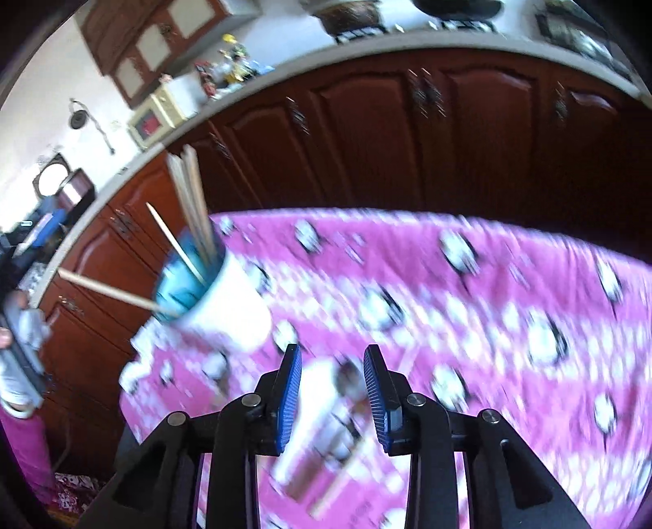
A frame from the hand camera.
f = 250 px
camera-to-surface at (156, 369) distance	33.9 centimetres
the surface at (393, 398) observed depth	7.7 centimetres
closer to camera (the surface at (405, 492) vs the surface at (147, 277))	the surface at (405, 492)
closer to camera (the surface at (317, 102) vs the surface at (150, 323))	the surface at (150, 323)
